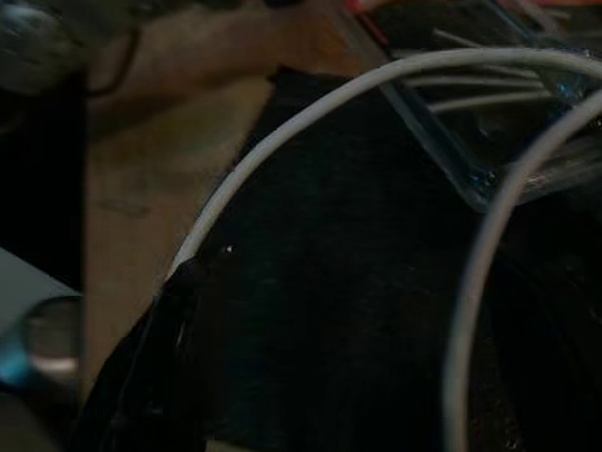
lens-to-point at (93, 404) distance - 72 mm
lens-to-point at (175, 123) distance - 311 mm
lens-to-point at (278, 41) distance - 314 mm
lens-to-point at (248, 110) distance - 288 mm
lens-to-point at (97, 92) distance - 367 mm
lens-to-point at (134, 247) distance - 266 mm
camera range to the point at (242, 113) - 289 mm
estimated 3D distance, the point at (242, 113) to the point at (134, 247) - 92 mm
